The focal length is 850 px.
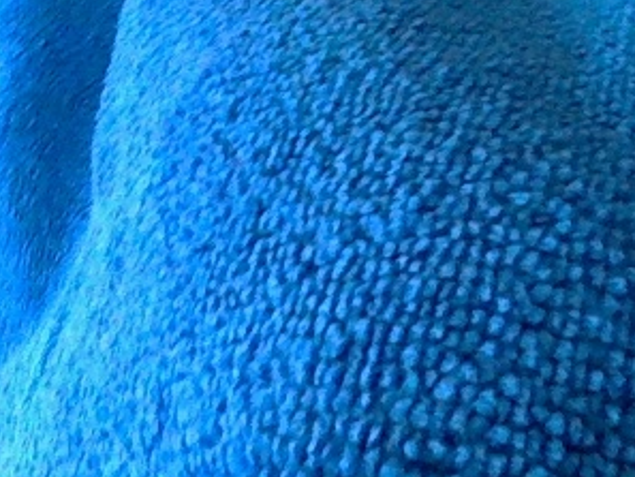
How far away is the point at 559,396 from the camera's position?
60 mm

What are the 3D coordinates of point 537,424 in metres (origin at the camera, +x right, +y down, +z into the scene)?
(0.016, 0.013, 0.060)

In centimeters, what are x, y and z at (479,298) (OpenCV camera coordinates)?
(1.2, 0.4, 6.2)

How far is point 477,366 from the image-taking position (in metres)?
0.06

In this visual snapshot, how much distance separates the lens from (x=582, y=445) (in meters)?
0.06

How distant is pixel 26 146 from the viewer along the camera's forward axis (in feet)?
0.54

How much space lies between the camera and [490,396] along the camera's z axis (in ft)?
0.20

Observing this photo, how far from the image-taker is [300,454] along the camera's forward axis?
0.206 ft

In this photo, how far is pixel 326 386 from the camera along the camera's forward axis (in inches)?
2.49

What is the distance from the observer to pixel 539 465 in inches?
2.34

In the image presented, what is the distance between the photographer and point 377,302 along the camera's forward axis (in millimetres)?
63

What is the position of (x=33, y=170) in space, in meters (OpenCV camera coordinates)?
(-0.051, -0.013, 0.163)
